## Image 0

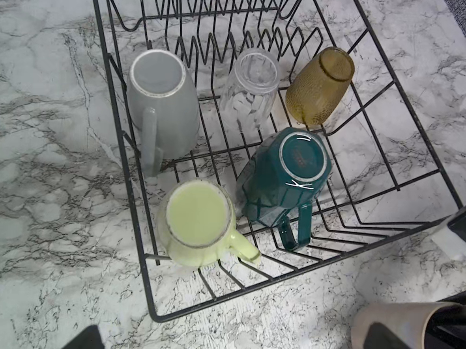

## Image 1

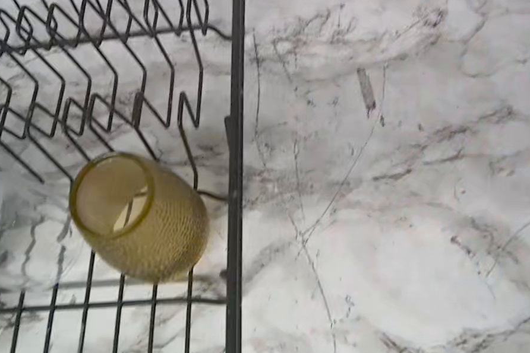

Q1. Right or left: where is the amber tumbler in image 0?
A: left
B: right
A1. B

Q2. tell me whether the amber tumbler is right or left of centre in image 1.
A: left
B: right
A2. A

